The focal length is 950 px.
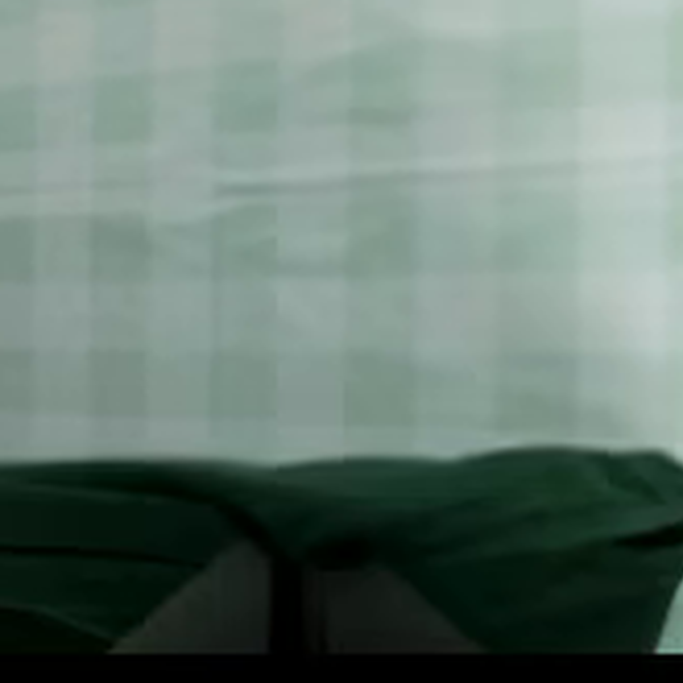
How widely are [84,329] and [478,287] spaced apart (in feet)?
0.774

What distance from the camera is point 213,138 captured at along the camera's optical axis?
0.548 m

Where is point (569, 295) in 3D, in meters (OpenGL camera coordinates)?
(0.115, 0.023, -0.490)

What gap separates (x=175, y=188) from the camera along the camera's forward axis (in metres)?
0.553

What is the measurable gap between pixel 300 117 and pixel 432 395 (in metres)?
0.172

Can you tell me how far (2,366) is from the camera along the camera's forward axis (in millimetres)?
581

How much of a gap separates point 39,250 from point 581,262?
0.320 metres

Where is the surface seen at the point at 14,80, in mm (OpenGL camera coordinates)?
(-205, 164, -587)

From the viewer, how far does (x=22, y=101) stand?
0.585 meters

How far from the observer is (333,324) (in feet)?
1.715

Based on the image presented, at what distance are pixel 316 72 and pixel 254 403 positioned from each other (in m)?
0.189

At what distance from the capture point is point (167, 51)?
560 millimetres

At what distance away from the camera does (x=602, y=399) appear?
0.482 meters

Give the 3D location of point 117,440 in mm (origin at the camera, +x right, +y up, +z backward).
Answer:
(-133, -59, -557)

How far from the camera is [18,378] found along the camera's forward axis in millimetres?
577

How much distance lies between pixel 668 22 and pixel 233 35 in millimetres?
233

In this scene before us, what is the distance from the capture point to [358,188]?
1.716 feet

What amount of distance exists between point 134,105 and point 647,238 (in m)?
0.300
